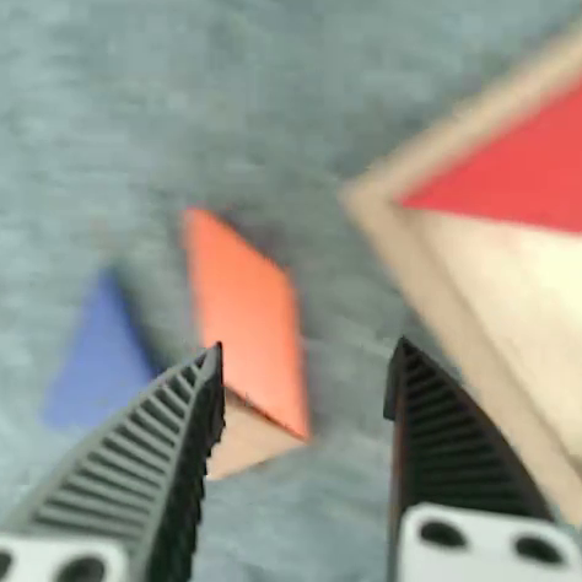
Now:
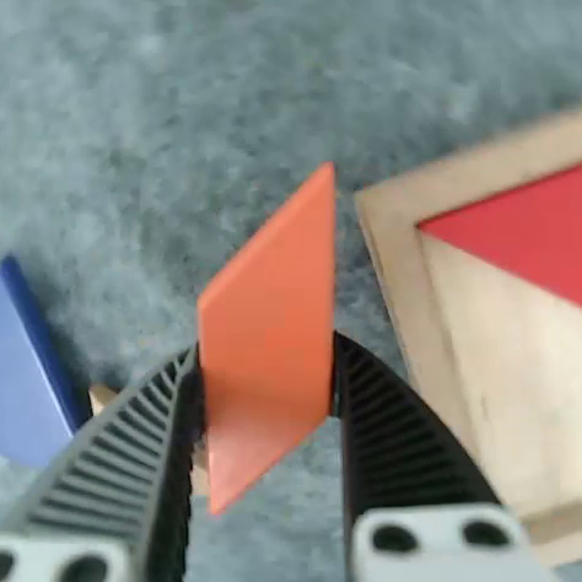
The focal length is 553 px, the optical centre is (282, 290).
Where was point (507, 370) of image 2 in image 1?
[518, 305]
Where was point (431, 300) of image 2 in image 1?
[429, 252]
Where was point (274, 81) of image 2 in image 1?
[264, 108]
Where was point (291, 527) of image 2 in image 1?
[361, 495]
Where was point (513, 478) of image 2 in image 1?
[556, 410]
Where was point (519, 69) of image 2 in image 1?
[452, 54]
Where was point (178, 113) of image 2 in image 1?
[197, 148]
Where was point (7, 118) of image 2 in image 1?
[75, 179]
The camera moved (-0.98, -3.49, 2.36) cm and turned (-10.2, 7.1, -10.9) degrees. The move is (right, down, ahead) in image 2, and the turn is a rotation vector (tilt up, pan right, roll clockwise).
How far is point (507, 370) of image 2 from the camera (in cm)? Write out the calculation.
Same point in image 1: (518, 305)
Lens distortion: small
Without the rotation = (518, 305) rotated by (10.2, -7.1, 10.9) degrees = (444, 244)
Shift in y = 244 − 370 = -126 px
Pixels from centre = 244 − 290 = -46 px
Depth = (focal length × move down − pixels from centre × move ahead) / shift = (553 × (-3.49) − (-46) × 2.36) / (-126) = (-1929.97 − (-108.56)) / (-126) = -1821.41 / (-126) = 14.5 cm
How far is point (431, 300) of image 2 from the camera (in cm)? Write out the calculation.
Same point in image 1: (429, 252)
Lens distortion: small
Without the rotation = (429, 252) rotated by (10.2, -7.1, 10.9) degrees = (374, 176)
Shift in y = 176 − 300 = -124 px
Pixels from centre = 176 − 290 = -114 px
Depth = (focal length × move down − pixels from centre × move ahead) / shift = (553 × (-3.49) − (-114) × 2.36) / (-124) = (-1929.97 − (-269.04)) / (-124) = -1660.93 / (-124) = 13.4 cm
